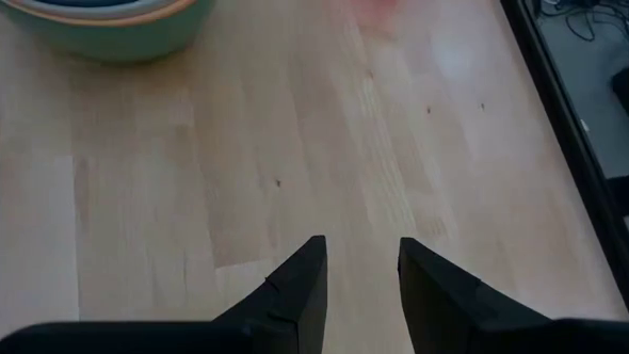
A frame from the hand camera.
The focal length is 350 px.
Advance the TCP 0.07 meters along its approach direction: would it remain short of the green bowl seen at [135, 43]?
Yes.
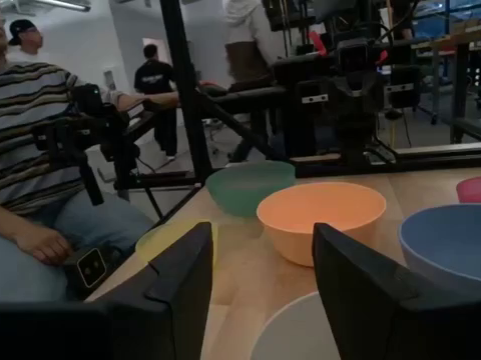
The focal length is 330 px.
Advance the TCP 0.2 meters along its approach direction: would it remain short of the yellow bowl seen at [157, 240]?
Yes.
